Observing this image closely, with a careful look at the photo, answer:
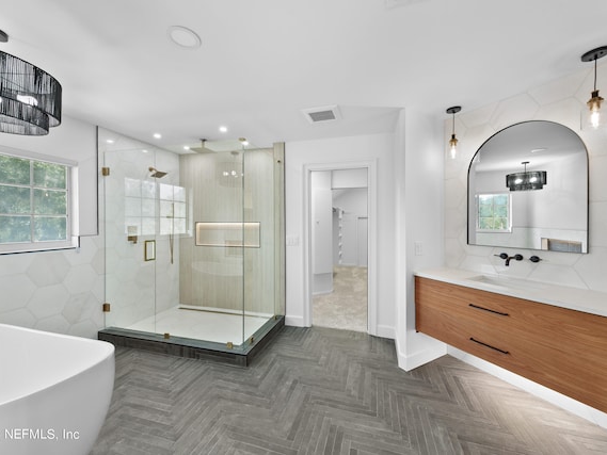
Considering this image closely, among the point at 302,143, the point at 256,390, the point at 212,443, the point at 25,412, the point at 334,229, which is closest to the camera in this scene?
the point at 25,412

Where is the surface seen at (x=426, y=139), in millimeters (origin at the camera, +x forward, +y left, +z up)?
(2470, -1189, 859)

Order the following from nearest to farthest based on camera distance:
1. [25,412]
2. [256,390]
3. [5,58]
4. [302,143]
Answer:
[25,412] → [5,58] → [256,390] → [302,143]

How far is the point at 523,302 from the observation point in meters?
1.69

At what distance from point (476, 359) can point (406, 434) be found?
1.25m

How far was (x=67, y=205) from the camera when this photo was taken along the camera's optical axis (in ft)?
8.66

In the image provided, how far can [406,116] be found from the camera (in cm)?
238

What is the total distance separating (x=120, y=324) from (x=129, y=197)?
1505 millimetres

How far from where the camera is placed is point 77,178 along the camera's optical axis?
8.75ft

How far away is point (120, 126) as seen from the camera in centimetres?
288

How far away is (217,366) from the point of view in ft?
7.96

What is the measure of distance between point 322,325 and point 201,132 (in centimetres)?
294

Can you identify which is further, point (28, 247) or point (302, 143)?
point (302, 143)

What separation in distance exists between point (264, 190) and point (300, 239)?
788mm

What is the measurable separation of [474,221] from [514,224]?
0.30 meters

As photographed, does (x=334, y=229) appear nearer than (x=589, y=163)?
No

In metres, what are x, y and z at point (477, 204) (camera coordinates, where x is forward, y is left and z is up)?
(2.38, -1.62, 0.22)

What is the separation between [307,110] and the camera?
244 cm

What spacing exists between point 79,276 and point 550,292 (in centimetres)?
414

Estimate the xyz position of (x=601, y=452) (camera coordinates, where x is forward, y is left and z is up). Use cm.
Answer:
(153, -179, -135)

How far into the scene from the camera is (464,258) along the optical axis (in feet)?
8.15

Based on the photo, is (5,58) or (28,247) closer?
(5,58)

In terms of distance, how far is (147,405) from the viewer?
1.89 meters
